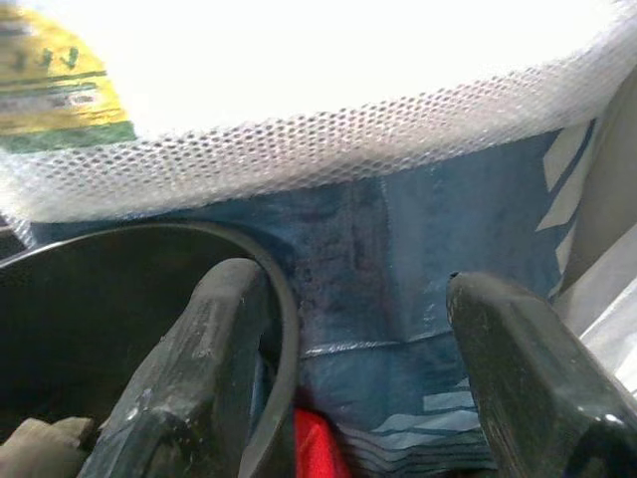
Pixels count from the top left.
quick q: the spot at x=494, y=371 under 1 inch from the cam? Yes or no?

No.

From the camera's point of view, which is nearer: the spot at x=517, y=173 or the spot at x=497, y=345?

The spot at x=497, y=345.

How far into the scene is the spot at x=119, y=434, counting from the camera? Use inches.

About 2.1 inches.

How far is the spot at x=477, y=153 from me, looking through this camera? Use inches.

About 13.3 inches.

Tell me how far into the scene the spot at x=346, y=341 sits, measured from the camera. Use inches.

About 18.9 inches.

